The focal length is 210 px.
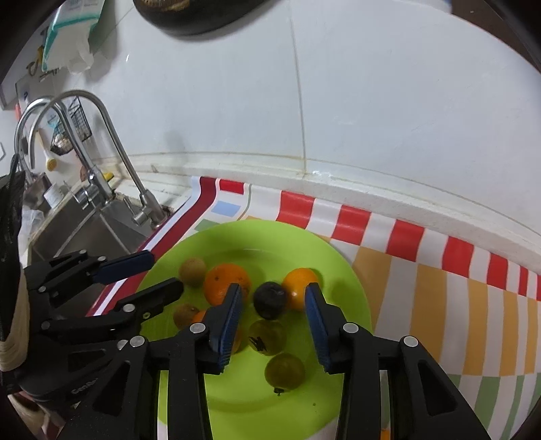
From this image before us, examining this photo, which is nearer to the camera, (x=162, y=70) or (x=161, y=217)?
(x=162, y=70)

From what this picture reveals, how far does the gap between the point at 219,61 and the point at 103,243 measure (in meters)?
0.36

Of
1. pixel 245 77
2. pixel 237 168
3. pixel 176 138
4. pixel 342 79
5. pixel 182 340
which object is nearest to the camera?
pixel 182 340

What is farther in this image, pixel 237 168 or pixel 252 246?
pixel 237 168

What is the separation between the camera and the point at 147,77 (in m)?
0.21

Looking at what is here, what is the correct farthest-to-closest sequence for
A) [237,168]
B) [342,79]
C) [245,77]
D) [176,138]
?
[176,138] → [237,168] → [245,77] → [342,79]

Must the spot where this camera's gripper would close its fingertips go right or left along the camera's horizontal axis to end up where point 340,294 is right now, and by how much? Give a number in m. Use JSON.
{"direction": "right", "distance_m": 0.053}

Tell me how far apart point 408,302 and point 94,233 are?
1.825 feet

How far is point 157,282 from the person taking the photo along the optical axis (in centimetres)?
18.8

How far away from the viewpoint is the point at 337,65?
0.432 feet

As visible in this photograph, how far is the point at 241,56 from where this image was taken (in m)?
0.16

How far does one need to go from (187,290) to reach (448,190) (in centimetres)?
28.8

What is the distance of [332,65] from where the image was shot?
0.13m

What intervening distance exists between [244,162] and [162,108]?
0.17m

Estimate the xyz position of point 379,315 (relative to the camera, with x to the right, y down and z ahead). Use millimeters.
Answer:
(92, 71, 154)

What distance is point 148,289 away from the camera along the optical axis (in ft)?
0.37

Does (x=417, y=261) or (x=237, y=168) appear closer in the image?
(x=417, y=261)

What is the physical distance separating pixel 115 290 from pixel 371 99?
35.4cm

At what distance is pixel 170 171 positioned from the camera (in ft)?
1.10

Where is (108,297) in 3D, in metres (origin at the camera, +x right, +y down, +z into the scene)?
(-0.214, 0.083, 0.198)

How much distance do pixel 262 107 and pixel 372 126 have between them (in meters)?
0.12

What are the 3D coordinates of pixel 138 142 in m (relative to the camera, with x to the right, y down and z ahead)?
(-0.285, -0.190, 0.340)

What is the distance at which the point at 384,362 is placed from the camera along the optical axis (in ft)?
0.20

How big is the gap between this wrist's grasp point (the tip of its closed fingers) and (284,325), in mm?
48

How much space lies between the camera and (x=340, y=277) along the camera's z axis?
6.53 inches

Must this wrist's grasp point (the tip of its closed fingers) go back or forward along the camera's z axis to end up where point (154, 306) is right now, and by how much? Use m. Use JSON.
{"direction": "back", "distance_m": 0.021}

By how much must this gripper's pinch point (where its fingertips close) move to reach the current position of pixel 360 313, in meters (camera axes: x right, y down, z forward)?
(0.065, 0.025, 0.012)
